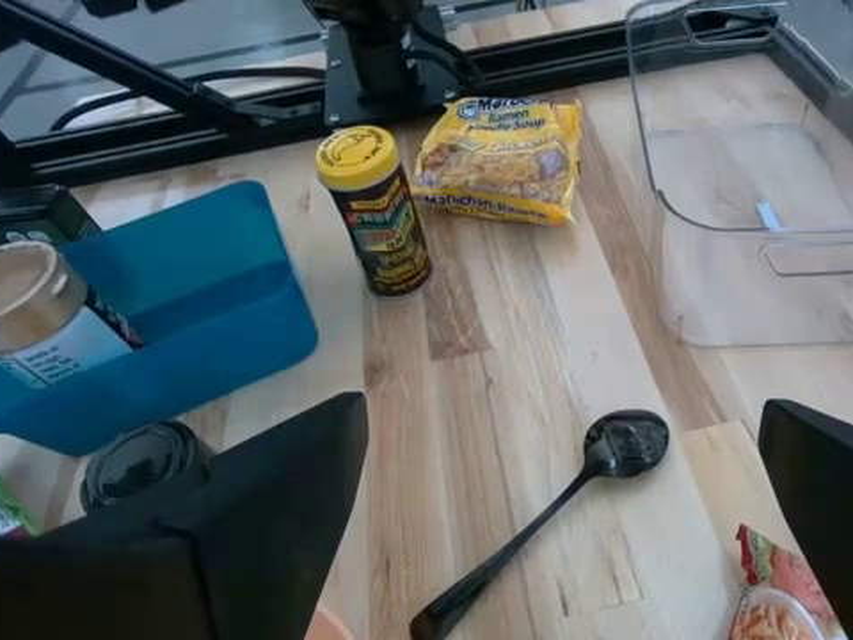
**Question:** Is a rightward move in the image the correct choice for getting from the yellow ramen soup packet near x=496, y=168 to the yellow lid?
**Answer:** No.

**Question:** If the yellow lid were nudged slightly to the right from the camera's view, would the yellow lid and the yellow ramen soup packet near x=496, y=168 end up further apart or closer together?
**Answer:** Closer together.

